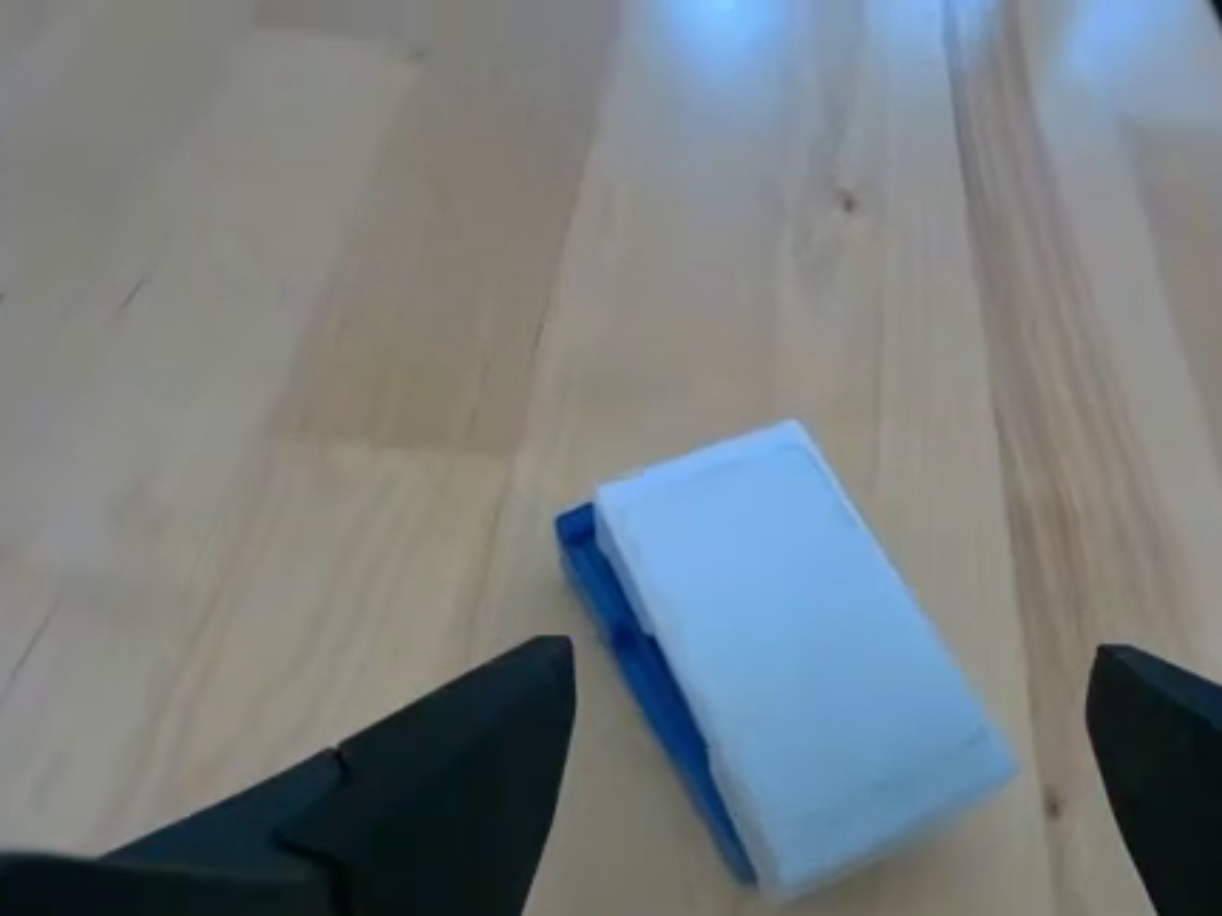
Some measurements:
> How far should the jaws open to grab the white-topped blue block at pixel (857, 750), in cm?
3.5 cm
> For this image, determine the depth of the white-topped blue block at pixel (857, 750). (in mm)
116 mm
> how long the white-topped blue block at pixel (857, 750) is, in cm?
6.2 cm
